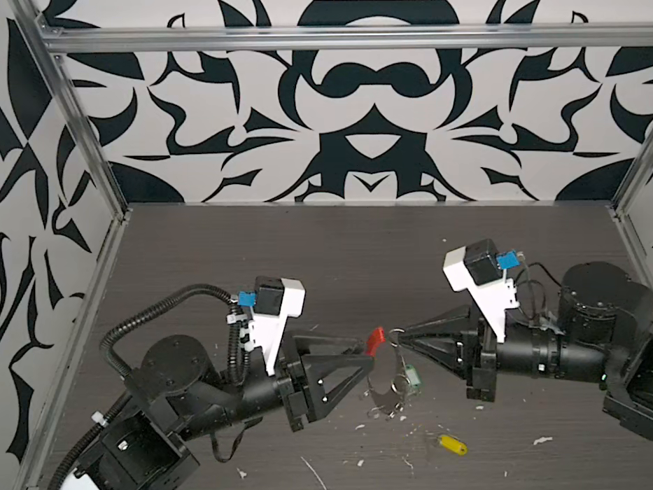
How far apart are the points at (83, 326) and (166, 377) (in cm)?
74.6
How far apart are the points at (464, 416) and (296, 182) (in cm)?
63.6
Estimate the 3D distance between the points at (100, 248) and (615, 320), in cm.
111.4
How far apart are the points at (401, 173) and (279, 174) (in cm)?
27.9
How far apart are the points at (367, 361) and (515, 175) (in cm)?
83.5
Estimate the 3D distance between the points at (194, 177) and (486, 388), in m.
0.92
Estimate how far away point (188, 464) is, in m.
0.50
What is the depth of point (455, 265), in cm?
47.9
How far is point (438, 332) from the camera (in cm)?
52.5
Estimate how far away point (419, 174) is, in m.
1.22
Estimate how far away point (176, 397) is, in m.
0.45
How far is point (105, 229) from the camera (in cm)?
125.8
